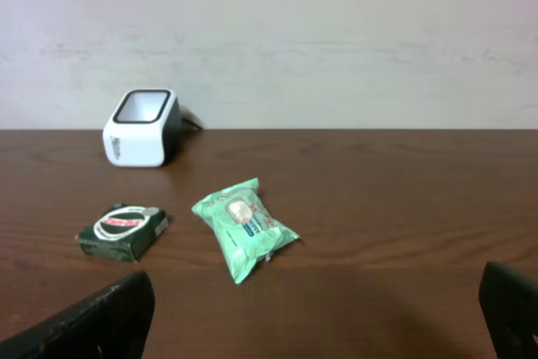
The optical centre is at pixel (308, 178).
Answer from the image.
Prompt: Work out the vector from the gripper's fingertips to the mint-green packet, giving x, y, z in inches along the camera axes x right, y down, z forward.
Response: (-2.2, 0.8, 8.6)

